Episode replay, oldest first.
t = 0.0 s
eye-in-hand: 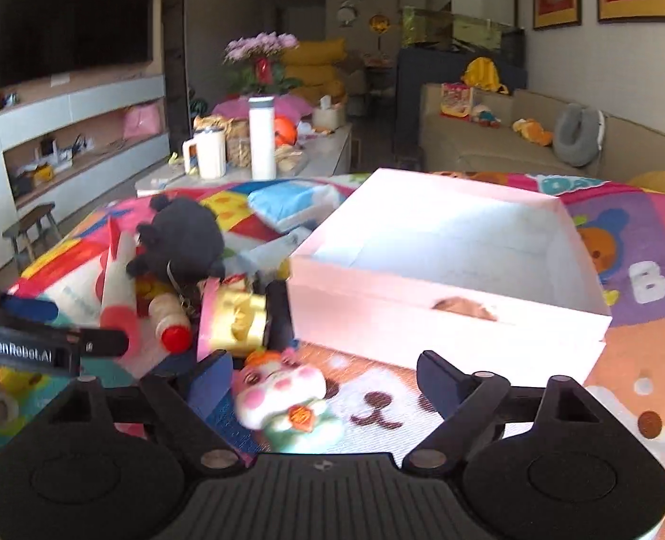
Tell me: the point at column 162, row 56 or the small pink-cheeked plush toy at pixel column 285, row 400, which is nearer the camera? That's the small pink-cheeked plush toy at pixel column 285, row 400.
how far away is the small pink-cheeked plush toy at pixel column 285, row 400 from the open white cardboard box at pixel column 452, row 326 Around 0.10 m, point to point.
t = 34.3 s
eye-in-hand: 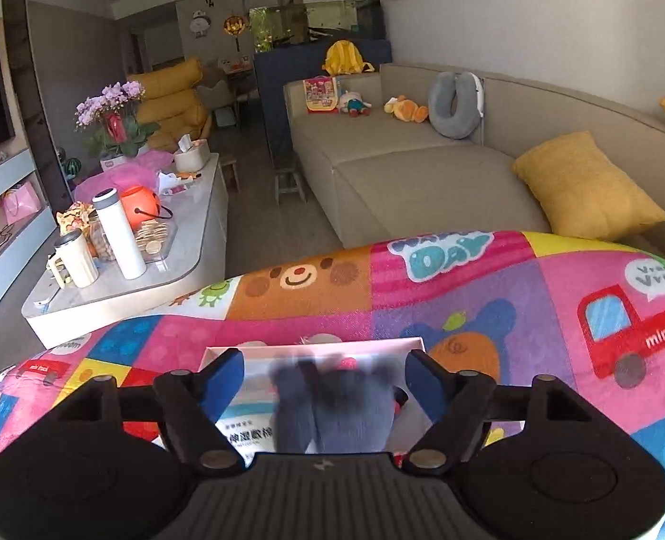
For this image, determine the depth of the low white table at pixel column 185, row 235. Looks like 0.94 m.
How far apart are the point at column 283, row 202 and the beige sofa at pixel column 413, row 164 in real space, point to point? That's roughly 1.00 m.
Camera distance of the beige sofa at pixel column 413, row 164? The camera is 1.12 m from the beige sofa at pixel column 413, row 164.
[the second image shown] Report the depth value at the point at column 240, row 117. I'd estimate 3.75 m.
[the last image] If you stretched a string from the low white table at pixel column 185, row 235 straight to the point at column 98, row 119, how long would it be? About 0.94 m, straight-line.
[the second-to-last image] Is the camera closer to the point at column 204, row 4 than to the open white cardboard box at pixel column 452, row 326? No.
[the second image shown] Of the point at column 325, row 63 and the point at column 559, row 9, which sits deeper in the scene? The point at column 325, row 63, it's more distant.
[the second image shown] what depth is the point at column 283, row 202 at I'd estimate 1.96 m.
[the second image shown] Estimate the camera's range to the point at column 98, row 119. The depth is 1.26 m.
